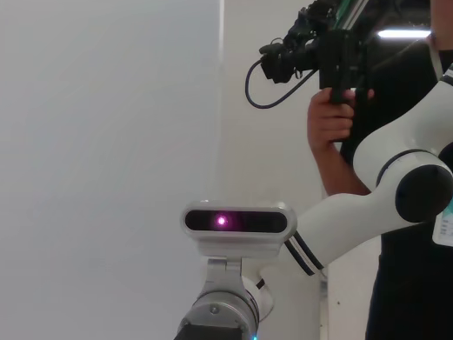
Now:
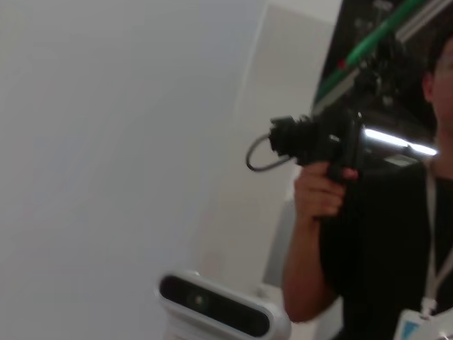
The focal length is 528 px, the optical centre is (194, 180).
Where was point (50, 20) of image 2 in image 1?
[41, 14]
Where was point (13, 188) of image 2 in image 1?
[51, 166]
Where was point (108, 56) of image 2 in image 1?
[97, 30]
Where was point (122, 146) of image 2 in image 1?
[131, 106]
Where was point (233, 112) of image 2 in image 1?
[220, 47]
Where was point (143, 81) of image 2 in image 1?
[133, 43]
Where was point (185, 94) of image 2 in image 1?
[173, 43]
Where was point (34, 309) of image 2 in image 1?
[97, 261]
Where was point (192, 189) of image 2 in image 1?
[202, 125]
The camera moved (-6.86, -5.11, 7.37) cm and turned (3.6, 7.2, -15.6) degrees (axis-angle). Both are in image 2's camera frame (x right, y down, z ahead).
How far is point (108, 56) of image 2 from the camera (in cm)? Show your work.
Same point in image 1: (97, 30)
Lens distortion: small
With the camera's turn undone = (97, 30) rotated by (-3.6, -7.2, 15.6) degrees = (70, 32)
Shift in x = 70 - 108 = -38 px
Pixels from centre = 70 - 194 = -124 px
Depth = (focal length * move right - pixels from centre * move ahead) / shift = (528 * (-6.86) - (-124) * 7.37) / (-38) = (-3622.08 - (-913.88)) / (-38) = -2708.2 / (-38) = 71.3 cm
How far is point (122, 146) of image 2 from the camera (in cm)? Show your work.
Same point in image 1: (131, 106)
Lens distortion: small
With the camera's turn undone = (131, 106) rotated by (-3.6, -7.2, 15.6) degrees = (82, 115)
Shift in x = 82 - 122 = -40 px
Pixels from centre = 82 - 194 = -112 px
Depth = (focal length * move right - pixels from centre * move ahead) / shift = (528 * (-6.86) - (-112) * 7.37) / (-40) = (-3622.08 - (-825.44)) / (-40) = -2796.64 / (-40) = 69.9 cm
